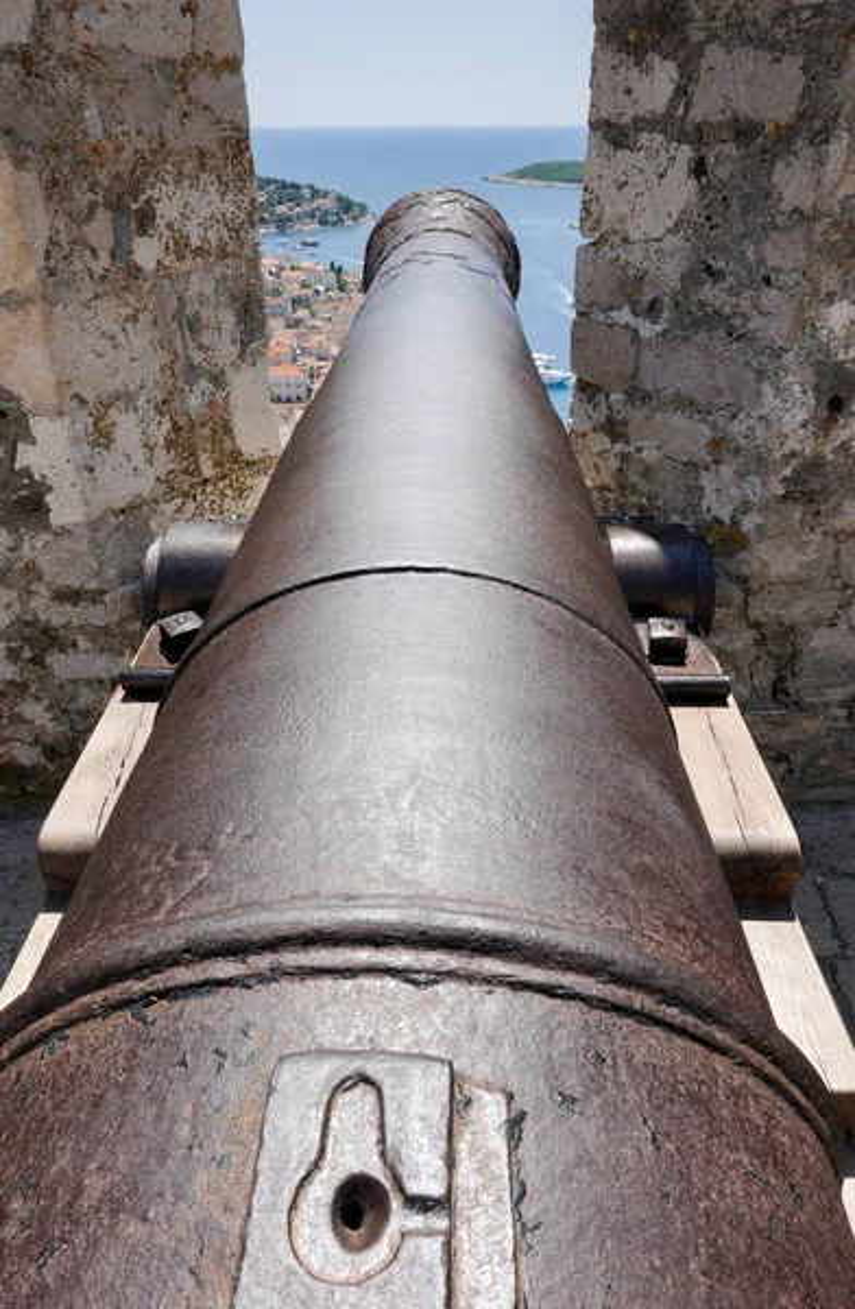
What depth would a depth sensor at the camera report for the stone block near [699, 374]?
About 364 cm

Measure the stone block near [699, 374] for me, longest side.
About 27 cm

